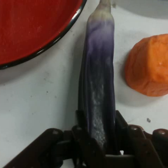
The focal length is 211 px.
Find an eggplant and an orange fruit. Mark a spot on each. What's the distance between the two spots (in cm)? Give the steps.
Eggplant: at (99, 77), depth ≈ 17.3 cm
Orange fruit: at (151, 64), depth ≈ 19.0 cm
Difference in the image plane ≈ 5.1 cm
Depth difference = 19.0 - 17.3 = 1.7 cm
Straight-line distance = √(difference in the image plane² + depth difference²) = √(5.1² + 1.7²) = 5.4 cm
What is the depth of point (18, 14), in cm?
26.0
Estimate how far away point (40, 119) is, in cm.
23.6
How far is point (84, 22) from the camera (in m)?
0.259
